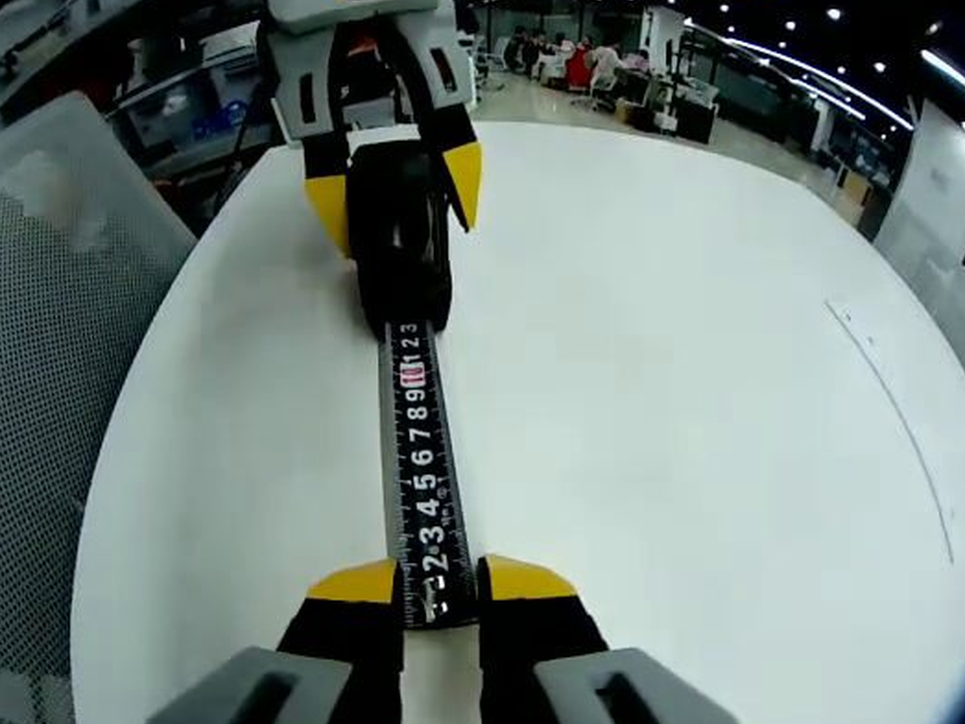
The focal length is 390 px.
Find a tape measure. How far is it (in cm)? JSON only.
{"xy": [434, 558], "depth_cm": 11.7}
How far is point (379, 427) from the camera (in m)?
0.166
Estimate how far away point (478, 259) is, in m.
0.247
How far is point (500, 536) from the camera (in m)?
0.135
